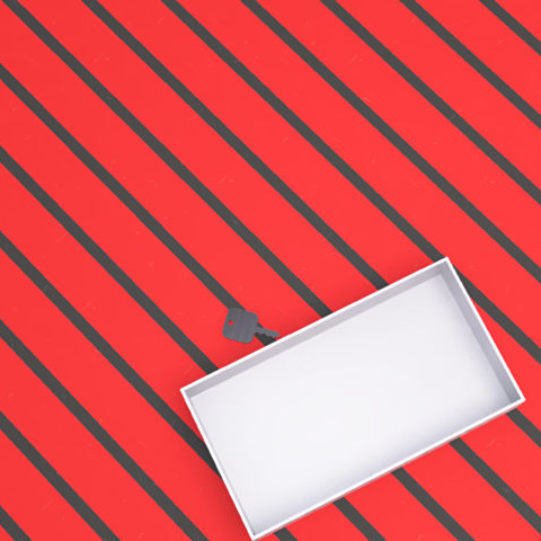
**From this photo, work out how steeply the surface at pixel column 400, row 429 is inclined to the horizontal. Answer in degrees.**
About 0°.

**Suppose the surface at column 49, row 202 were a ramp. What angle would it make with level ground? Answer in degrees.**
About 0°.

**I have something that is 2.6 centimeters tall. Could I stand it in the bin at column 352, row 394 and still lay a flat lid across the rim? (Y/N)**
Y.

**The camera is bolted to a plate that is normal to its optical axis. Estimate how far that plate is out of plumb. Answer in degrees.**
About 76°.

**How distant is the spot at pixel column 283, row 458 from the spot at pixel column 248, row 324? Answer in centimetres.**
About 11.8 centimeters.

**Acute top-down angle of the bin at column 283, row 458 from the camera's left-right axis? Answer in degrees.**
About 26°.

